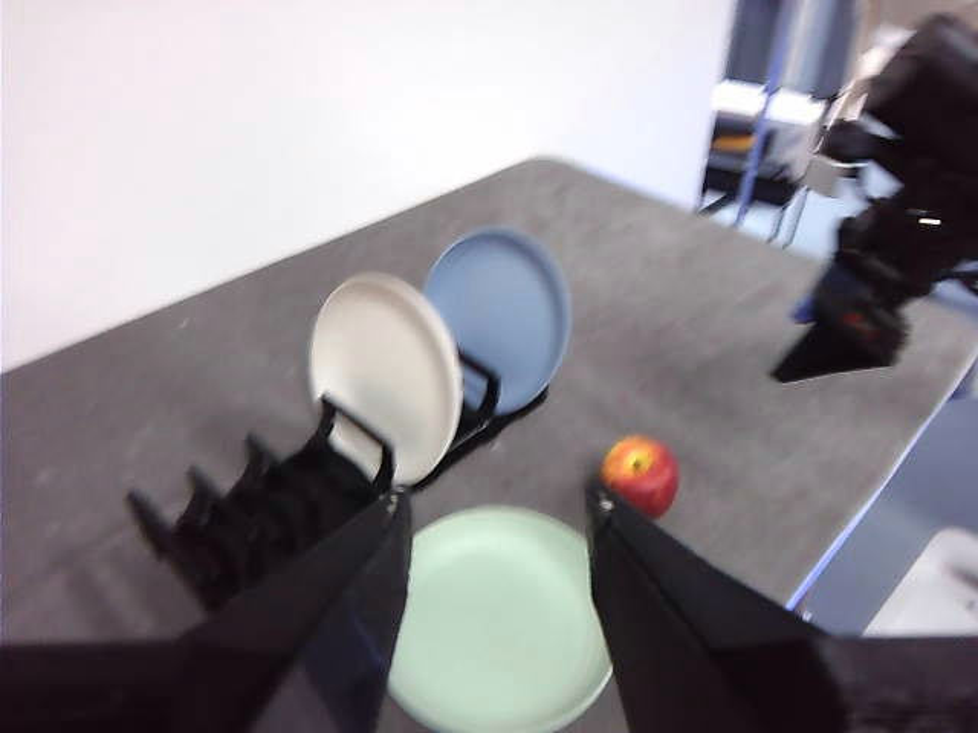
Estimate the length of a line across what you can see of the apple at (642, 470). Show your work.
True size ≈ 7.0 cm
Edges: (611, 448), (675, 493)
Size in pixels = √((675 - 611)² + (493 - 448)²) = 78 px
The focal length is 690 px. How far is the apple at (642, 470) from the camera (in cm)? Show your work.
Depth = focal length · true size / size in pixels = 690 · 7.0 / 78 = 61.9 cm
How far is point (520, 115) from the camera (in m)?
1.203
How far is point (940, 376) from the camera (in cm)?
81.4
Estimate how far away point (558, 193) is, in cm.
116.7
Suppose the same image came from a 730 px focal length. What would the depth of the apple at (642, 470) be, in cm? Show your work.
Depth = focal length · true size / size in pixels = 730 · 7.0 / 78 = 65.5 cm
